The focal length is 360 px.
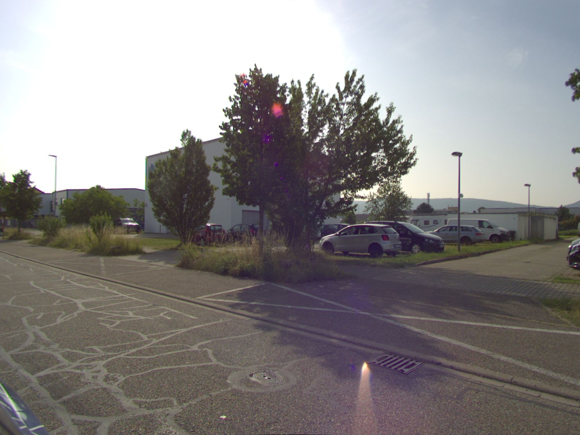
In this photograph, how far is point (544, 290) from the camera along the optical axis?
7868 millimetres

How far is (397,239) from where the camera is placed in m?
15.5

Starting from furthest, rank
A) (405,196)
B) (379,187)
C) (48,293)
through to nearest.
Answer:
(405,196)
(379,187)
(48,293)

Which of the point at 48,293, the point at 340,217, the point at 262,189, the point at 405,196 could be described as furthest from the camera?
the point at 405,196

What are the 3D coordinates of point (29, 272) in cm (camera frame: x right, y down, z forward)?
(-889, 182, 1247)

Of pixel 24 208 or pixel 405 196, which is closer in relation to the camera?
pixel 24 208

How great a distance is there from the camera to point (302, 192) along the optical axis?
1288 cm

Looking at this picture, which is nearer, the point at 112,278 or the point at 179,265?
the point at 112,278

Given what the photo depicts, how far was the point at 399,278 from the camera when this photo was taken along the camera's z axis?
977cm

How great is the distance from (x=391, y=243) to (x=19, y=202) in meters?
32.7

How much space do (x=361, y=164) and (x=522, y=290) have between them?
20.8 ft

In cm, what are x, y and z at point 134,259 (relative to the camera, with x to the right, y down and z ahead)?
(-700, 184, 1638)

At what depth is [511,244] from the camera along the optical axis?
26.5 m

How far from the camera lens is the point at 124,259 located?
653 inches

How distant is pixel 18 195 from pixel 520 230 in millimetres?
44499

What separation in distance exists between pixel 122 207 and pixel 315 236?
131 ft

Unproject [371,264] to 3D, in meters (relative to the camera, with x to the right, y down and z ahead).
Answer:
(2.88, 1.60, 12.81)

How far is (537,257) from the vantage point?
16973mm

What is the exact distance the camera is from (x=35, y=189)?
34.3 metres

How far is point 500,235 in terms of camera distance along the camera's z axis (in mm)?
28537

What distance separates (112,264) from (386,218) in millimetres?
54350

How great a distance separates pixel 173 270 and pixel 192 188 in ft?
29.0

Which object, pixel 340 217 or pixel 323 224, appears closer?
pixel 323 224
